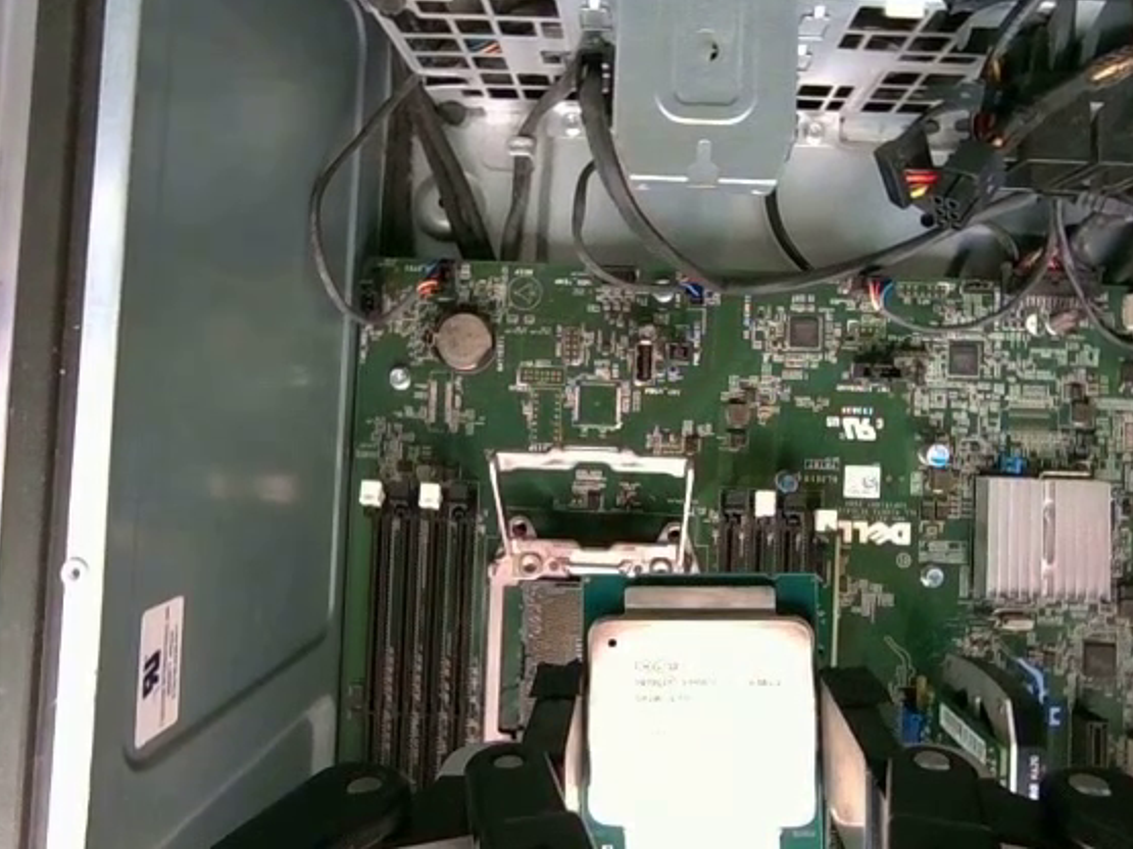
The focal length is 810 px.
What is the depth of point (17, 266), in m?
0.148
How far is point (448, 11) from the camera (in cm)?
23.5
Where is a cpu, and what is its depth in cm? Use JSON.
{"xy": [701, 719], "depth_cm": 14.0}
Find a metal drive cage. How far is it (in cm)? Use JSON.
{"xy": [697, 11], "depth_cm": 21.6}
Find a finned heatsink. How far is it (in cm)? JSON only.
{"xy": [1046, 539], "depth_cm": 28.2}
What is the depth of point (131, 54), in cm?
15.0
